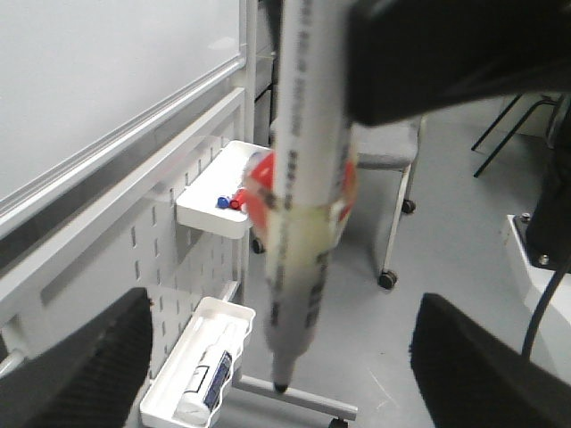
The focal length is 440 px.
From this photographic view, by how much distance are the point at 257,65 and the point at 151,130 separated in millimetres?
311

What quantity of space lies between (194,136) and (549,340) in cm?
40.7

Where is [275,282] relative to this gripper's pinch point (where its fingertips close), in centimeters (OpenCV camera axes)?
(-0.2, -1.4, -1.7)

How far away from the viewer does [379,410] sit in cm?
112.7

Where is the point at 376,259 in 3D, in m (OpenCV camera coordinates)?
(0.346, 0.239, 1.672)

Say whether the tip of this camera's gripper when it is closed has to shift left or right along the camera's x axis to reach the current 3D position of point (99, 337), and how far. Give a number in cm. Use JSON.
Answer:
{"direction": "left", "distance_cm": 3.6}

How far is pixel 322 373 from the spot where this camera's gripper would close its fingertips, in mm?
1183

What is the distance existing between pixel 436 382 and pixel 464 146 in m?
2.907

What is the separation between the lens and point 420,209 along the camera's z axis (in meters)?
2.037

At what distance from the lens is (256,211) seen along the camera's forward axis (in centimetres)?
10.1

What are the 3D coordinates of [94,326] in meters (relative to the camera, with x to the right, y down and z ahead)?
(-0.039, 0.027, 0.090)

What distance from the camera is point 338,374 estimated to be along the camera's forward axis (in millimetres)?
1208

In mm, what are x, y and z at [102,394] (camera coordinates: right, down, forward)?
(-35, 38, 84)

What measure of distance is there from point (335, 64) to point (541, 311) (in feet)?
1.117

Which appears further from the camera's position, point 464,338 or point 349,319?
point 349,319

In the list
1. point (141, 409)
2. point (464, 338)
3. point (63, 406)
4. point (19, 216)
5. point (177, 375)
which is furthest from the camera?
point (177, 375)

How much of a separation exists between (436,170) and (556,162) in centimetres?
213.2

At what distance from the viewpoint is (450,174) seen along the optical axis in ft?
7.890

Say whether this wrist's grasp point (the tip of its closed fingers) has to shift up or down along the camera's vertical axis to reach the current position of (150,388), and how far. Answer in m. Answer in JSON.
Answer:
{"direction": "down", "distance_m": 0.206}

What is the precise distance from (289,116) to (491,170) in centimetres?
266.7

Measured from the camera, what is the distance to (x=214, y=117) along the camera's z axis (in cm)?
56.9

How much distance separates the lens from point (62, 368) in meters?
0.075

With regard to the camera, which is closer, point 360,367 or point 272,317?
point 272,317

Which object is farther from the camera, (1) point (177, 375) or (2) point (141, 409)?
(1) point (177, 375)

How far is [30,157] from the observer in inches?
10.79

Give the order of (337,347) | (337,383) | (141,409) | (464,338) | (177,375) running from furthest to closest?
(337,347), (337,383), (177,375), (141,409), (464,338)

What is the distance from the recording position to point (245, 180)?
0.107m
